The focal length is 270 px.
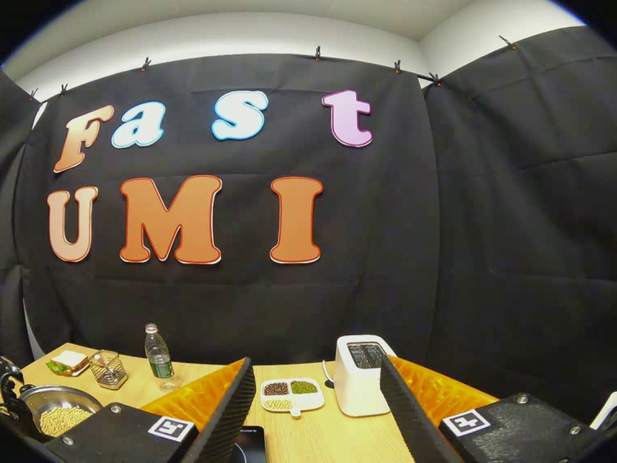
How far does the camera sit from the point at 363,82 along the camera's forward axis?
856 mm

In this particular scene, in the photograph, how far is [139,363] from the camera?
1.926ft

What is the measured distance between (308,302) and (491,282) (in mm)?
583

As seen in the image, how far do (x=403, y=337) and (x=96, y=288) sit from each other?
3.621ft

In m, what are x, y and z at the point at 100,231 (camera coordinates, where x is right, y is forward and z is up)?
(-0.686, 0.656, 0.013)

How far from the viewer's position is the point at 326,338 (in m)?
0.782

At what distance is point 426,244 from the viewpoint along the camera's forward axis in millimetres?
847

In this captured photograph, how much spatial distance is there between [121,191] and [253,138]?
47.1 centimetres

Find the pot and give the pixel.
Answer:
[55,413]

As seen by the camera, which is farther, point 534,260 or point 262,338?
point 262,338

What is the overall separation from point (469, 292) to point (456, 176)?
45.6cm

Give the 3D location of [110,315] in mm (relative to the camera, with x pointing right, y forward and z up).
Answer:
(-681, 652, -308)

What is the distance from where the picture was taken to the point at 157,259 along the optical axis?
2.282 ft

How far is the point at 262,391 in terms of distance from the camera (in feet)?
1.667

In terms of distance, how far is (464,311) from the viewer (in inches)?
27.68

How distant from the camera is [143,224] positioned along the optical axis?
684mm
